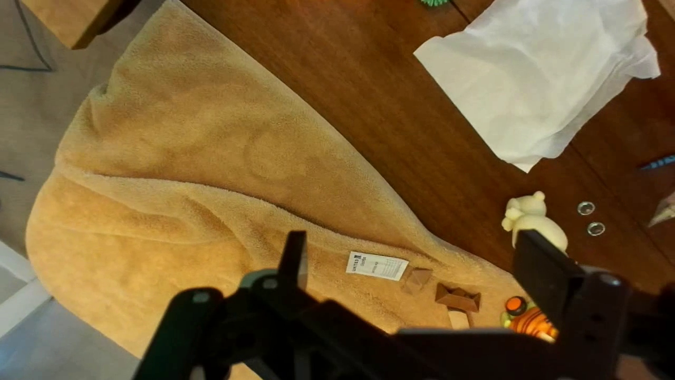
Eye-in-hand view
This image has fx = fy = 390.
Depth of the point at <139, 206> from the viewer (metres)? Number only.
0.522
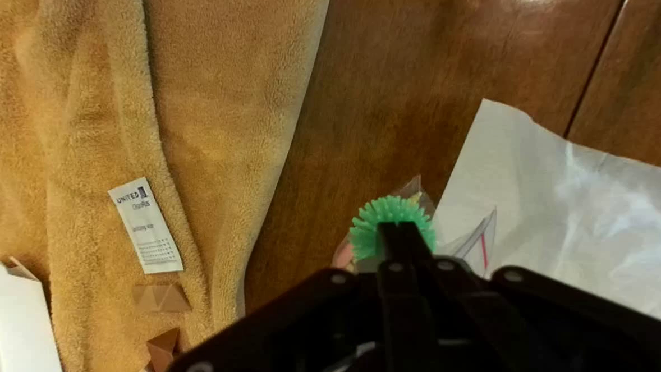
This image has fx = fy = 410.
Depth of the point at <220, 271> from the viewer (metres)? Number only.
0.323
